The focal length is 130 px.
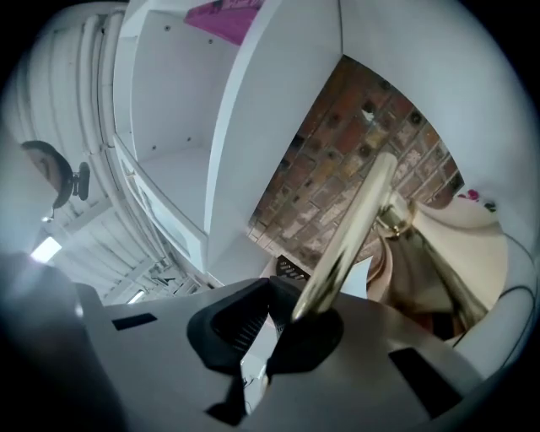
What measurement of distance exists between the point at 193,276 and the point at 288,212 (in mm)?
3191

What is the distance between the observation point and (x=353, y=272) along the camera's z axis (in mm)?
411

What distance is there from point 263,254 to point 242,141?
52.7 centimetres

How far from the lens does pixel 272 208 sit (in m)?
0.537

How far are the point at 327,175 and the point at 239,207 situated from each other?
285 millimetres

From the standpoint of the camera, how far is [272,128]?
0.170 m

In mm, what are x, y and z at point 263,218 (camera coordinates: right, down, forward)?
(-15, 16, 592)

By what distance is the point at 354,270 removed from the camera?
1.316 feet

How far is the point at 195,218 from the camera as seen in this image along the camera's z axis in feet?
0.829

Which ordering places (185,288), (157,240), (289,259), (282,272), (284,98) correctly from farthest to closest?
(185,288) → (157,240) → (289,259) → (282,272) → (284,98)

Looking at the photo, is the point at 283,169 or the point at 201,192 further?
the point at 283,169

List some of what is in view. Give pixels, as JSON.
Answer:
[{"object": "shade", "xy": [455, 244]}, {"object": "brass stem", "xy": [355, 228]}]

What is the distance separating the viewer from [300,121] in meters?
0.244

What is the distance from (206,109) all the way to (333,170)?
1.516 ft

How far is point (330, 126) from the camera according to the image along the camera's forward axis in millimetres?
288

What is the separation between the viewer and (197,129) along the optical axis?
1.211ft

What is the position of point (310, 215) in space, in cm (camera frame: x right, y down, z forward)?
(16.5, 0.4, 47.1)

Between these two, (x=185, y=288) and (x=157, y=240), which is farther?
(x=185, y=288)
